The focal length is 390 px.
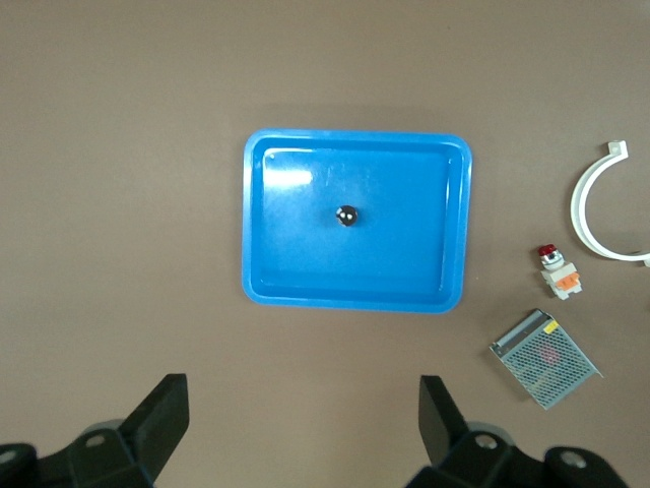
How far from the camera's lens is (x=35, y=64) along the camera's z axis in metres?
0.609

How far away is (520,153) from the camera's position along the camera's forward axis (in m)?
0.592

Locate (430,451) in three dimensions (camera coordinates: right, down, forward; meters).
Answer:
(0.035, 0.069, 0.133)

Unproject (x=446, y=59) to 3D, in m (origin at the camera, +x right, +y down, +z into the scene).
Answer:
(0.176, -0.281, 0.582)

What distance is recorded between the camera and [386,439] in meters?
0.655

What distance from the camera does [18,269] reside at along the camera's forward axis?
0.649 meters

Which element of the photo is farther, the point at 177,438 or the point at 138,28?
the point at 138,28

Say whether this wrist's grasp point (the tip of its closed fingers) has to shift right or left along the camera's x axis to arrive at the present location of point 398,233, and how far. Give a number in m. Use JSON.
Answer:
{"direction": "right", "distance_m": 0.120}

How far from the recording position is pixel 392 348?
0.636 metres

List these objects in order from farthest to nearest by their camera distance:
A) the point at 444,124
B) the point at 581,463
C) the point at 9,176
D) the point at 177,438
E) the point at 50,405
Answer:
the point at 50,405, the point at 9,176, the point at 444,124, the point at 177,438, the point at 581,463

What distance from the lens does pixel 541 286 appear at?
61.4cm

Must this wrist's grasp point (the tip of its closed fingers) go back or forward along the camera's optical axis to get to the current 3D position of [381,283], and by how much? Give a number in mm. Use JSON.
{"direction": "forward", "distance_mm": 459}

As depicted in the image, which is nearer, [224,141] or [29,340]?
[224,141]

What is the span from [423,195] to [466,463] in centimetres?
53.8

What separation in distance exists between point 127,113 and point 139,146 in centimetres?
5.4

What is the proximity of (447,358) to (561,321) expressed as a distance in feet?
0.616

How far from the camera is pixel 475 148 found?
0.595 meters

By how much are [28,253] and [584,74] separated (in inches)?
36.00

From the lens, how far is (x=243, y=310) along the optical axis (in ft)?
2.099

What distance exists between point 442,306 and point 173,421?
512 millimetres

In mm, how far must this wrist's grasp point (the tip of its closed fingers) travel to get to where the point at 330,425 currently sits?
545

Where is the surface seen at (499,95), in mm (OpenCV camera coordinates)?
(255, -229, 584)

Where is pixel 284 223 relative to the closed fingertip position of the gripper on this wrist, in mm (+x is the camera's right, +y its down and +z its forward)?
(-58, -102, 455)

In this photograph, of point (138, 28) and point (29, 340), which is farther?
point (29, 340)

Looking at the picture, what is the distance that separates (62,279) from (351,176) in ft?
1.658

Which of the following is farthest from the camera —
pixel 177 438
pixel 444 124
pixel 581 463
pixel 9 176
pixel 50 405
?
pixel 50 405

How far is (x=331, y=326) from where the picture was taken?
63.6cm
